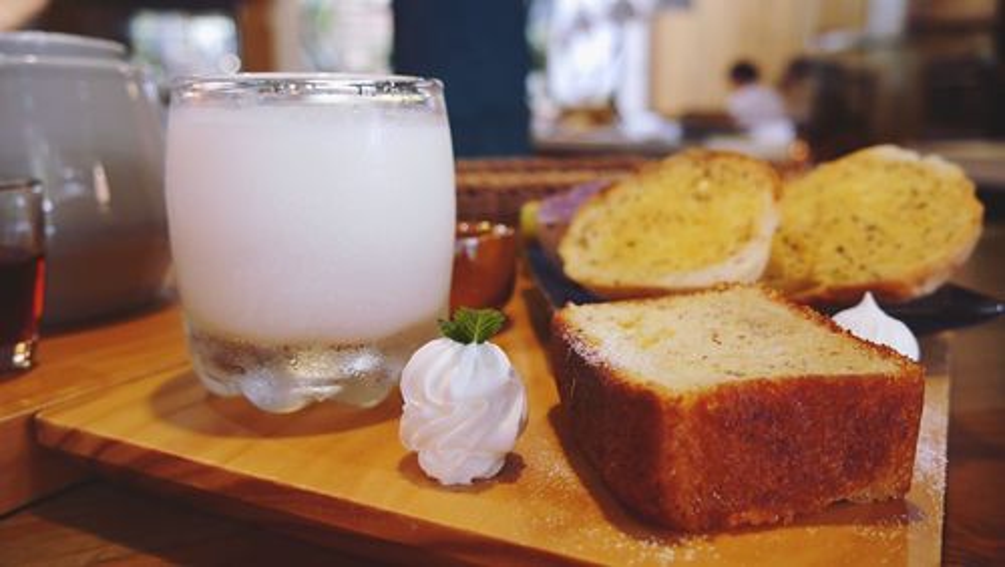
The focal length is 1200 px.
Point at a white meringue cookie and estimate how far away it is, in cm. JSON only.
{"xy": [461, 409], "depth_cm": 29.1}
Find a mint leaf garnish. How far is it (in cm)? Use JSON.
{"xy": [473, 324], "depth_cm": 29.9}
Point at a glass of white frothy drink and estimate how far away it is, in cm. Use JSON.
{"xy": [308, 232], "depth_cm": 31.6}
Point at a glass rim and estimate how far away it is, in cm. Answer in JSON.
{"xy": [304, 83], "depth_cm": 31.3}
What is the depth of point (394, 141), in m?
0.322
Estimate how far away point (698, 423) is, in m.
0.276
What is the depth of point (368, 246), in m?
0.322
